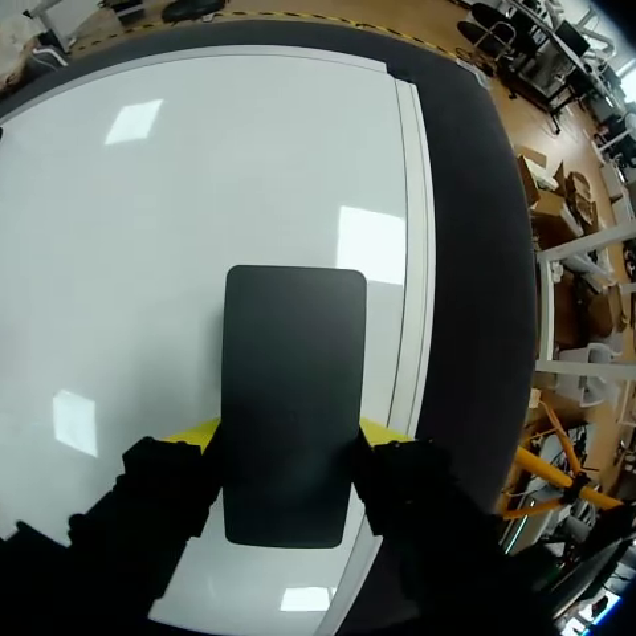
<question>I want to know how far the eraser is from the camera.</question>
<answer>About 3.5 inches.</answer>
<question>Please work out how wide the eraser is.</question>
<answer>About 1.8 inches.</answer>
